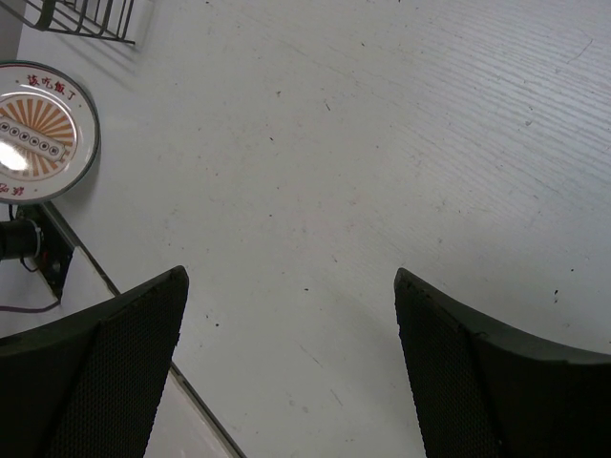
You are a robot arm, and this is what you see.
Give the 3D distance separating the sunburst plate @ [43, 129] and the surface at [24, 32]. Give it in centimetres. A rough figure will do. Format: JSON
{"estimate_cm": 26}
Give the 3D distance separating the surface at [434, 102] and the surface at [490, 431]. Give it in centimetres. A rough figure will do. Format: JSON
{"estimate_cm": 25}
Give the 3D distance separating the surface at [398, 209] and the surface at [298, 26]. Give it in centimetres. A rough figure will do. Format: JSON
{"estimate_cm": 19}
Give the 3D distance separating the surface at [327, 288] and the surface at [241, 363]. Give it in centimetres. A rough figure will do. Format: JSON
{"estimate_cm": 14}
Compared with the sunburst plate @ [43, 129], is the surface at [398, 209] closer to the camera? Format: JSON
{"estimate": true}
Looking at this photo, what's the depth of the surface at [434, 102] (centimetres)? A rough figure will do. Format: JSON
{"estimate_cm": 27}
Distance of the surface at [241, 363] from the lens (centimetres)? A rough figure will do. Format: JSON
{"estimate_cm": 40}
